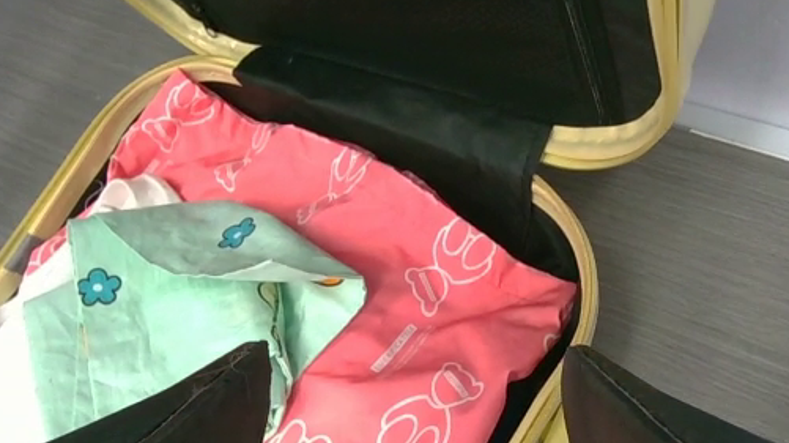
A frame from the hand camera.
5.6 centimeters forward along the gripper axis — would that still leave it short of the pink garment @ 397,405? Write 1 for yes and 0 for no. 1
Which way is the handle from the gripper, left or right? Right.
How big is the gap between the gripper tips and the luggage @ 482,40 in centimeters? 24.4 centimeters.
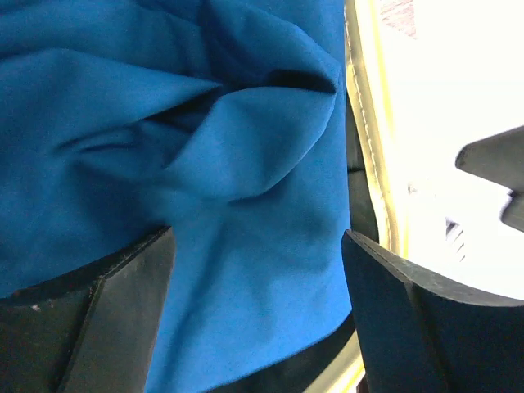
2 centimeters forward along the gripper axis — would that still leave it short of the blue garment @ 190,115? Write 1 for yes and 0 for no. 1
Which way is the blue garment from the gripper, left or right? Left.
